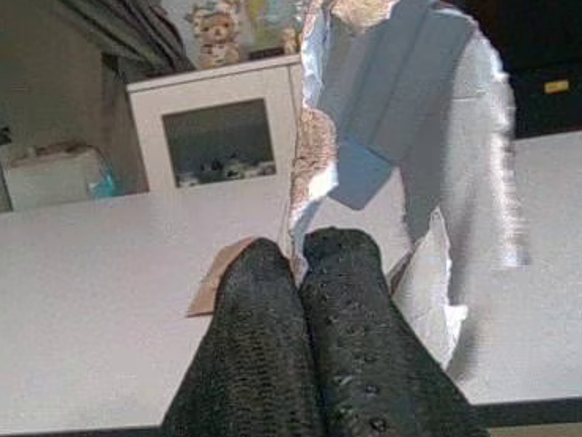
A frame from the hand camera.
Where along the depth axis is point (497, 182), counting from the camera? 11.3 centimeters
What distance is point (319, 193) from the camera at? 10.3 centimeters
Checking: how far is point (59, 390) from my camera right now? 46.0 centimeters
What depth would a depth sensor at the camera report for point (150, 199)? 100.3 centimeters
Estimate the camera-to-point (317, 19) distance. 11.6 centimeters
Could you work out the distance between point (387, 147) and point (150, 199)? 89.1 centimeters
